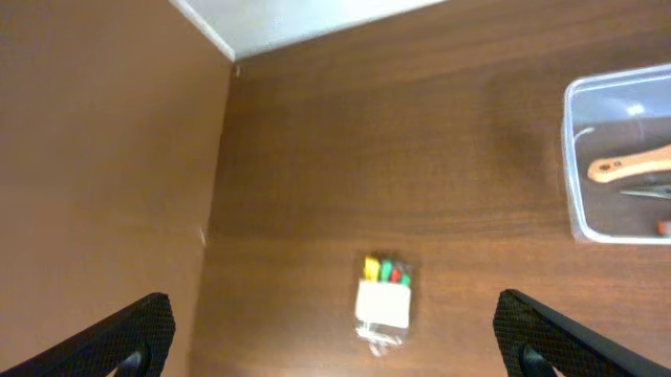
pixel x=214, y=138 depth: 71.6cm.
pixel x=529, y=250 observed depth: 43.9cm.
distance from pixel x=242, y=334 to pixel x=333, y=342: 17.0cm.
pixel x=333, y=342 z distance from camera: 50.8cm.
